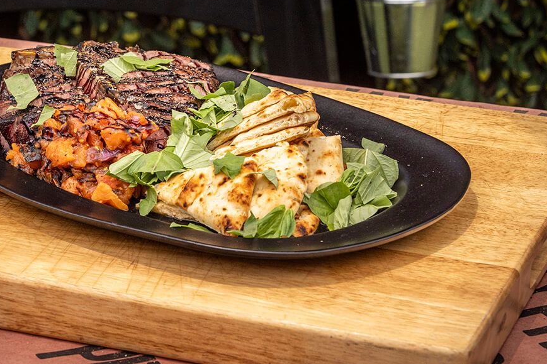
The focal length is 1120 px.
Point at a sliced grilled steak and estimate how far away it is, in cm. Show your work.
Location: (99, 86)
Opposite edges: (0, 94), (217, 82)
Size in the image = sqrt((217 - 0)^2 + (94 - 82)^2) = 217 px
Actual size: about 15.0 cm
Depth = focal length * actual size / size in the image = 1120 * 15.0 / 217 = 77.4 cm
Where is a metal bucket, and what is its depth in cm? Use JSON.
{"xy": [401, 14], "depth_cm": 127.8}
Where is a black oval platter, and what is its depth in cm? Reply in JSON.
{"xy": [400, 220], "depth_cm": 63.6}
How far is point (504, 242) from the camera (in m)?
0.653
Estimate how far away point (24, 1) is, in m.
1.354
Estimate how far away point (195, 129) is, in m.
0.725
